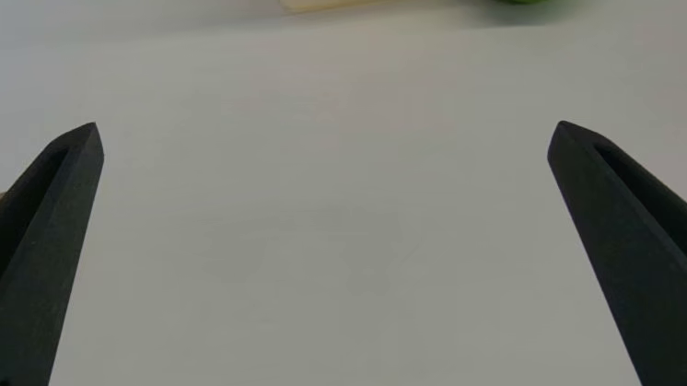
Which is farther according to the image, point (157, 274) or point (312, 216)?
point (312, 216)

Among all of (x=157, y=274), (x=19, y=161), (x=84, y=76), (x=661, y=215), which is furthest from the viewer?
(x=84, y=76)

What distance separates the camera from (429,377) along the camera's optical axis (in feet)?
0.620

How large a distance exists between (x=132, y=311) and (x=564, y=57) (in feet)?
0.806

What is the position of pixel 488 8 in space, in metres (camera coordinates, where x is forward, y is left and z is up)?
(0.356, -0.085, 0.109)

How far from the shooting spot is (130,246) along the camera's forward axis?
22.8 centimetres

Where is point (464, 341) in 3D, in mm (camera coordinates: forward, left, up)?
(198, -38, -48)

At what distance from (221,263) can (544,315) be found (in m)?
0.114

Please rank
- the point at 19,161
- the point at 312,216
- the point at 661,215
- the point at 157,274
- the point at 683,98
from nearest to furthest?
the point at 661,215
the point at 157,274
the point at 312,216
the point at 19,161
the point at 683,98

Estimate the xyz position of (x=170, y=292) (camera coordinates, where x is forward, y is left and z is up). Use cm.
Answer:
(21.2, 6.3, -3.6)

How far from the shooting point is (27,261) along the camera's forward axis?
3.10 inches

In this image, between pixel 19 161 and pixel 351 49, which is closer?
pixel 19 161

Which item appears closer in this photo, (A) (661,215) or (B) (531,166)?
(A) (661,215)

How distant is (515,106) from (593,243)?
0.189m

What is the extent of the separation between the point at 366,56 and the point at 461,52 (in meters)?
0.050

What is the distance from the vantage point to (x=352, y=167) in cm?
25.9

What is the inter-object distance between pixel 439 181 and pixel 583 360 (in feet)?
0.292

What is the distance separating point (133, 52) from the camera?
0.331m

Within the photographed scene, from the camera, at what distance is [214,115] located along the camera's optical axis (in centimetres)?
28.7

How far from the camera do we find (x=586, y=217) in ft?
0.363

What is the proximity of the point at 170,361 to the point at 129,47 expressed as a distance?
0.697ft

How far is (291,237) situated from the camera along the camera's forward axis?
0.231 metres

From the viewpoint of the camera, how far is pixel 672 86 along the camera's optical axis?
0.297 metres
